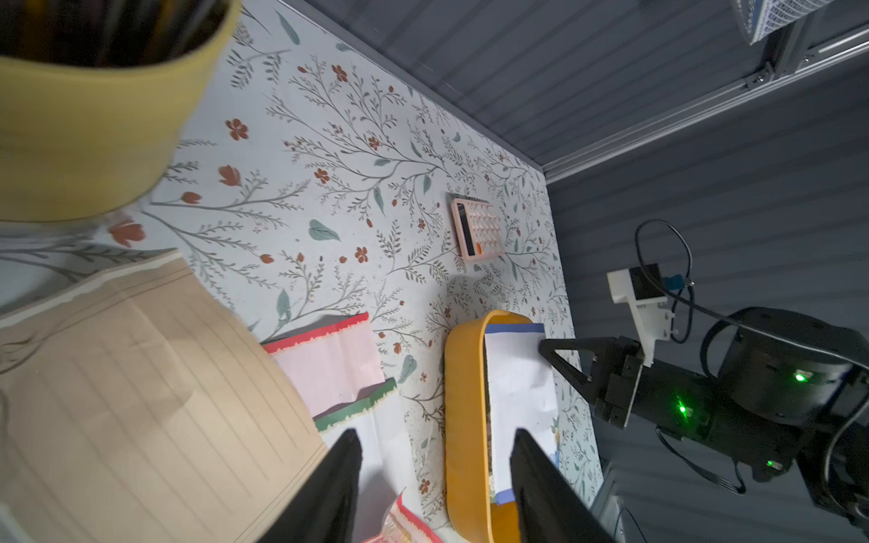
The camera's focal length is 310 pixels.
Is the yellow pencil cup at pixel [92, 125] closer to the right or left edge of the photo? Left.
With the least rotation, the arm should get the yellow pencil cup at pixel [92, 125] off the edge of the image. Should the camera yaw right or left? Right.
